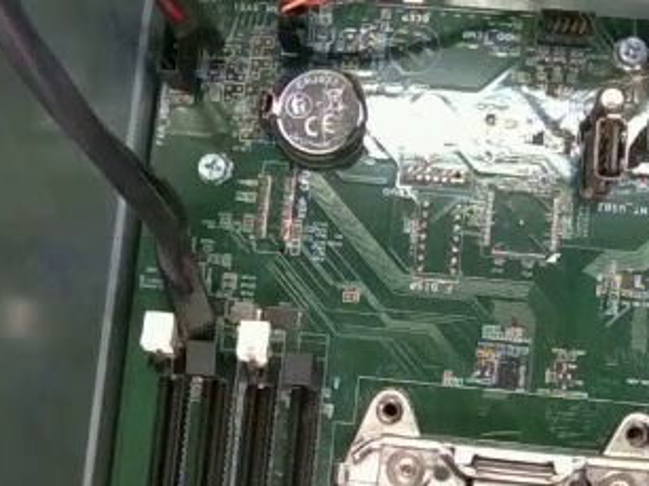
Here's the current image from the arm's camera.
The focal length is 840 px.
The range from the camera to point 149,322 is 7.0 in.
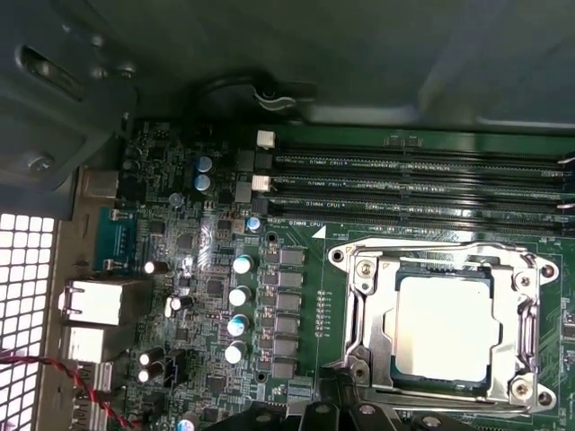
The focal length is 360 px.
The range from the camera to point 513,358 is 6.0 in.
